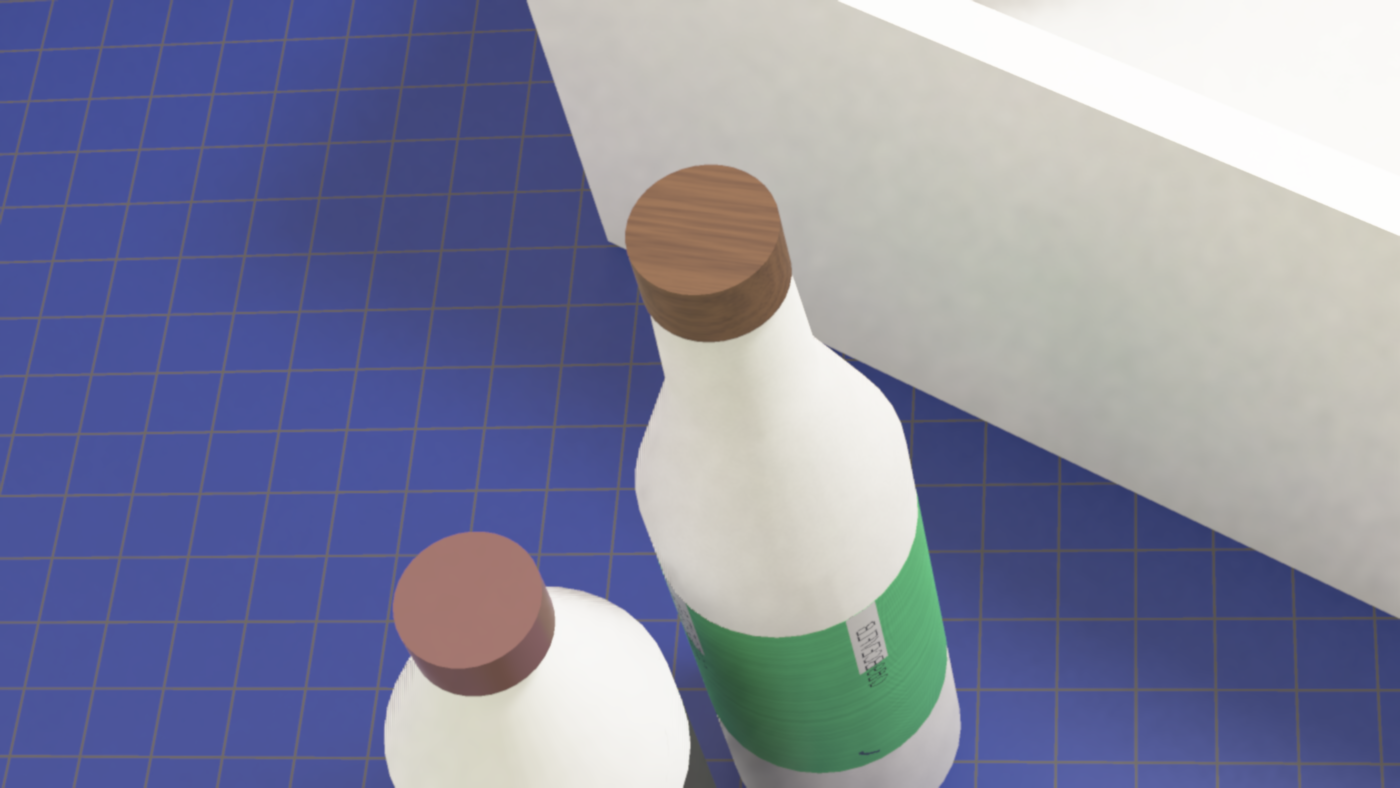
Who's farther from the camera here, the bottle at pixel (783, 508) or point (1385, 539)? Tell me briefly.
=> Point (1385, 539) is farther.
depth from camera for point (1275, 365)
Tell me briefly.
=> The depth is 0.661 m.
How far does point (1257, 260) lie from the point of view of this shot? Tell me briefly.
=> 0.628 m, roughly.
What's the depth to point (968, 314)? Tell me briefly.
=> It's roughly 0.732 m from the lens.
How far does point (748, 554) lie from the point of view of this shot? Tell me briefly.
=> I'd estimate 0.600 m.
